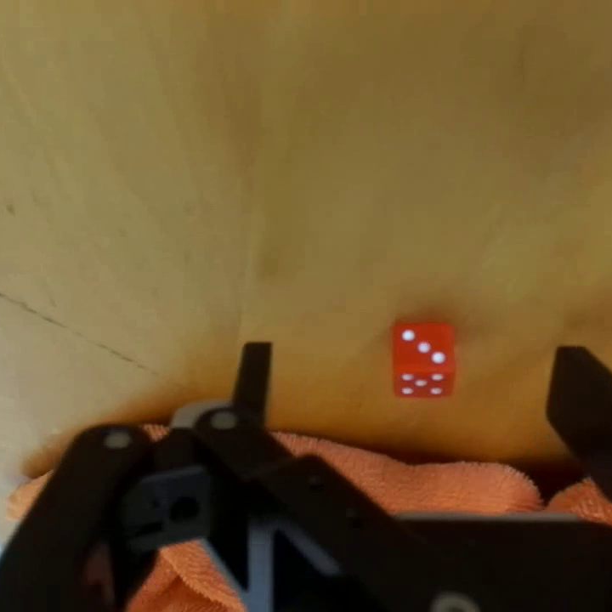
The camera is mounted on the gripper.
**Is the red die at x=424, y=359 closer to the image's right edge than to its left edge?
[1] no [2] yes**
2

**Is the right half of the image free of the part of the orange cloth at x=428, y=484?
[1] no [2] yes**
1

